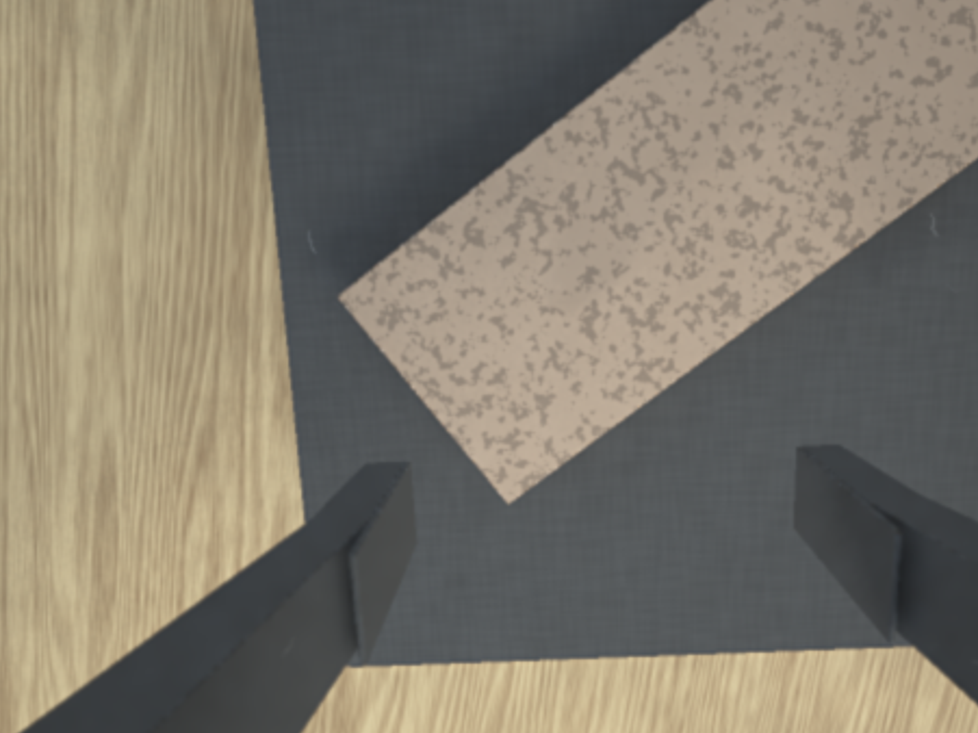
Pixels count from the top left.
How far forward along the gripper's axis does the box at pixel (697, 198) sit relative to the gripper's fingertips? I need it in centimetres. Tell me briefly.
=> Around 11.3 centimeters to go.
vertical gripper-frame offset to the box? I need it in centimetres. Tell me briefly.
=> You need 6.9 centimeters up.
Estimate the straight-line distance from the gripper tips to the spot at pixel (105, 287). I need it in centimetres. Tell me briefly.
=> 24.9 centimeters from the fingertips.
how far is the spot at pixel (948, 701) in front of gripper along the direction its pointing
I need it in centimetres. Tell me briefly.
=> The spot at pixel (948, 701) is 13.9 centimeters ahead.
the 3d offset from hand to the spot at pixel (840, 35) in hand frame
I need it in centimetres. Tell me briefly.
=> 9.3 centimeters right, 12.6 centimeters up and 11.4 centimeters forward.
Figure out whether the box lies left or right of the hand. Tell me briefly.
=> Right, judging by the image.
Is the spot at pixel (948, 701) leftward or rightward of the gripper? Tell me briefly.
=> That's right.
